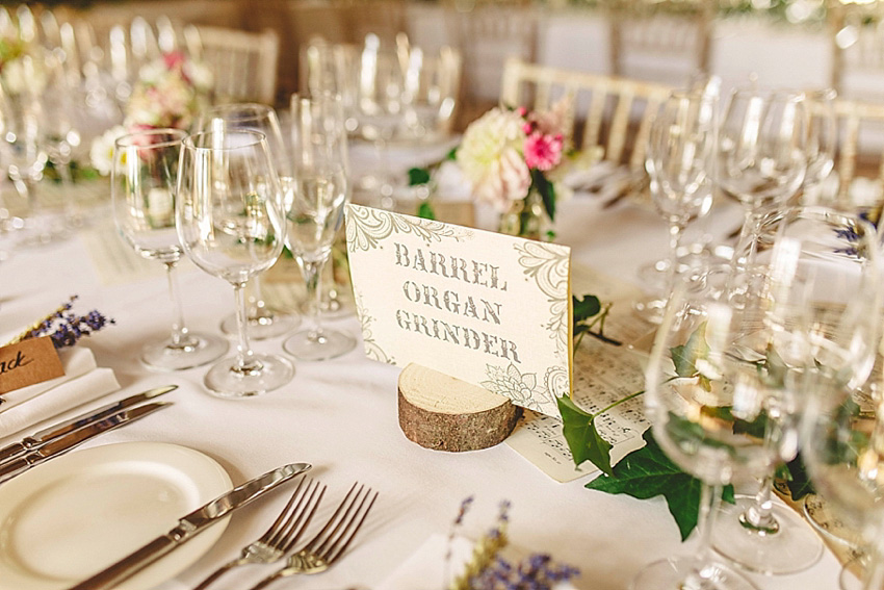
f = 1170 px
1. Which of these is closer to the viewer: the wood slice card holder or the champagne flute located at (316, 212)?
wood slice card holder
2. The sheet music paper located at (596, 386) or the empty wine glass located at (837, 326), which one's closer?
empty wine glass
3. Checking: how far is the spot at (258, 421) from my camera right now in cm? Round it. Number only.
78
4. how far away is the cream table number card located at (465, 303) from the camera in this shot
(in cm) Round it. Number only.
74
